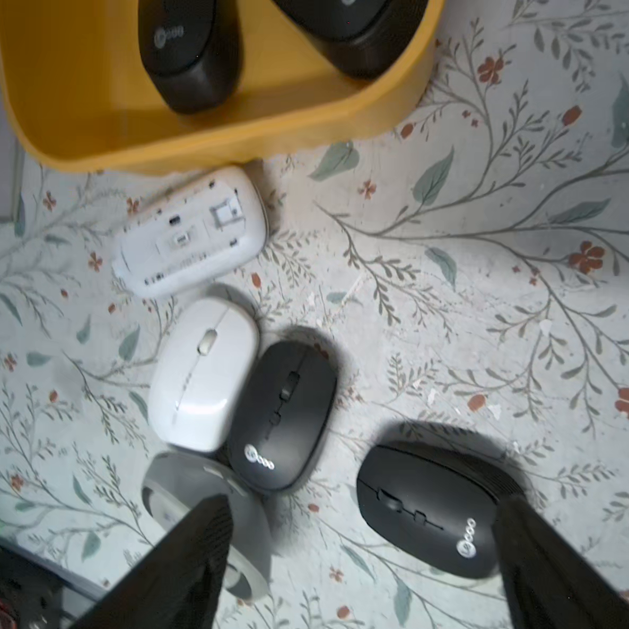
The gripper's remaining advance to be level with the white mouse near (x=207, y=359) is 128 mm.
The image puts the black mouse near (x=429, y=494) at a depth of 197 mm.
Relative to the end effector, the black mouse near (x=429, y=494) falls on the right.
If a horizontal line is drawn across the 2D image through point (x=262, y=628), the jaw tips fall above it.
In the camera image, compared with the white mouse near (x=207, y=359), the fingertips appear lower.
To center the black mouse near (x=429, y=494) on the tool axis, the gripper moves 34 mm right and 84 mm down.
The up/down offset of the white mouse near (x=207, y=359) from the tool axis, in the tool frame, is 39 mm down.
